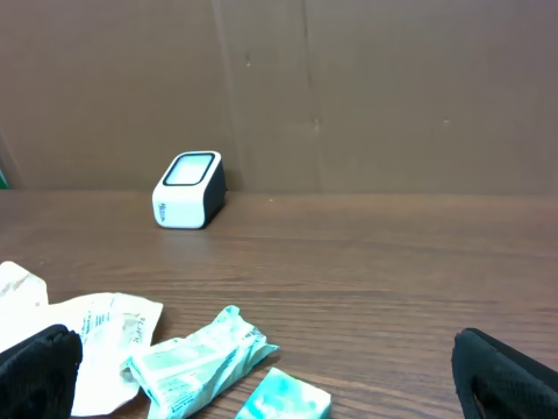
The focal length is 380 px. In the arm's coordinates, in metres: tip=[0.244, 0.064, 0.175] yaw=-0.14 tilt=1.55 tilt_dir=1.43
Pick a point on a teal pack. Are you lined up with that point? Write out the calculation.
Teal pack: at (285, 397)
Where the gripper would land if lowered straight down: below the image
Offset right in the image ≈ -0.013 m
Offset up in the image ≈ 0.110 m
Image right, in the arm's axes = (cos(yaw), sin(yaw)) = (cos(-0.14), sin(-0.14)) = (0.990, -0.140)
Image up, in the arm's axes = (-sin(yaw), cos(yaw)) = (0.140, 0.990)
Move = offset right · image right + offset up · image up = -0.013 · (0.990, -0.140) + 0.110 · (0.140, 0.990) = (0.003, 0.111) m
Target = tip + move = (0.244, 0.064) + (0.003, 0.111) = (0.247, 0.175) m
Length of the move = √(0.003² + 0.111²) = 0.111 m
Lined up (within 0.02 m)? 0.111 ≥ 0.02, so no
